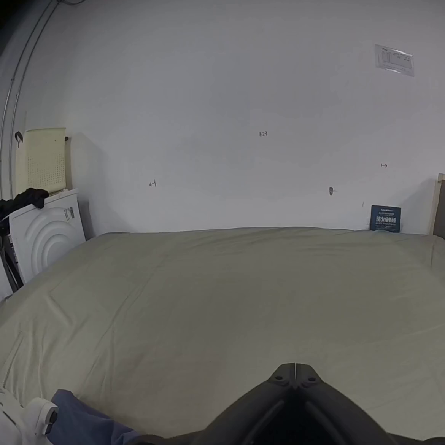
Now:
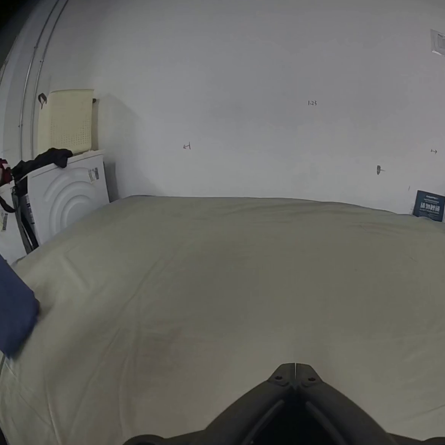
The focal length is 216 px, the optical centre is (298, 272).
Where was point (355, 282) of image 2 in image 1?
[292, 304]
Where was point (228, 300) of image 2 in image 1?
[181, 328]
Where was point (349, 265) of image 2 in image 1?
[289, 289]
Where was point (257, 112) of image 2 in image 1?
[214, 147]
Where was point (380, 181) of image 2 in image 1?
[333, 201]
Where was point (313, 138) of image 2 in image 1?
[267, 168]
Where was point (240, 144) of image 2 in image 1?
[200, 180]
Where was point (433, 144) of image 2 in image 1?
[383, 159]
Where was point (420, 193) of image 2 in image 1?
[374, 208]
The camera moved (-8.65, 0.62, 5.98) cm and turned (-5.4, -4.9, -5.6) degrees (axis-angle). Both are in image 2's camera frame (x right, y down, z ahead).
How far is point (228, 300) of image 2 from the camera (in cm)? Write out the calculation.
In image 1: (181, 328)
Lens distortion: too large to triangulate
Depth ~ 33.0 cm
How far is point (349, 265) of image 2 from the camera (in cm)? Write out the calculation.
In image 1: (289, 289)
Lens distortion: small
With the camera's turn undone = (289, 289) rotated by (5.4, 4.9, 5.6) degrees = (307, 269)
Shift in x = 307 - 349 = -42 px
Pixels from centre = 307 - 298 = 9 px
Depth = (focal length * move right - pixels from centre * move ahead) / shift = (216 * (-8.65) - 9 * 5.98) / (-42) = (-1868.4 - 53.82) / (-42) = -1922.22 / (-42) = 45.8 cm
